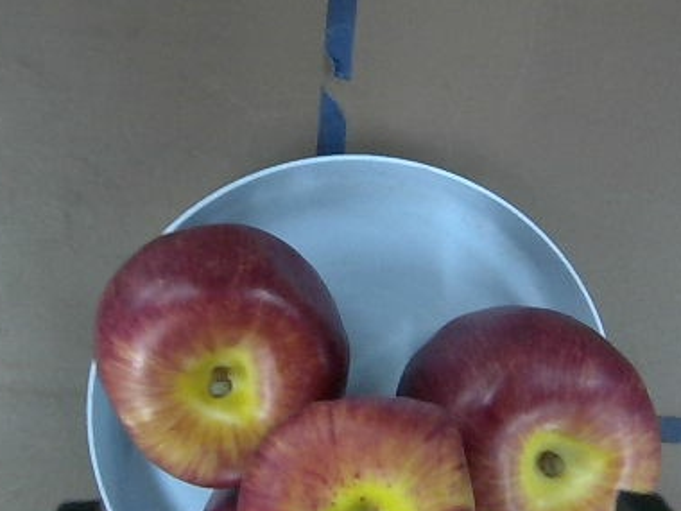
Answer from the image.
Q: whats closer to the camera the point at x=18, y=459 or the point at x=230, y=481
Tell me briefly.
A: That's the point at x=230, y=481.
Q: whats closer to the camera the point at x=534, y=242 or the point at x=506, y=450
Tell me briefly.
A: That's the point at x=506, y=450.
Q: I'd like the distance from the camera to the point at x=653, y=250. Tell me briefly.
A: Maybe 12.1 in.
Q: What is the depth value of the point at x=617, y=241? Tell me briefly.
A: It's roughly 12.1 in from the lens.
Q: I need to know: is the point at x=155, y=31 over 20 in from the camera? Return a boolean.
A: false
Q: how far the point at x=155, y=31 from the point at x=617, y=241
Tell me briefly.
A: ~7.1 in
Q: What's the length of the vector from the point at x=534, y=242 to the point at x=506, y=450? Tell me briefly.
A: Around 3.0 in, point to point.
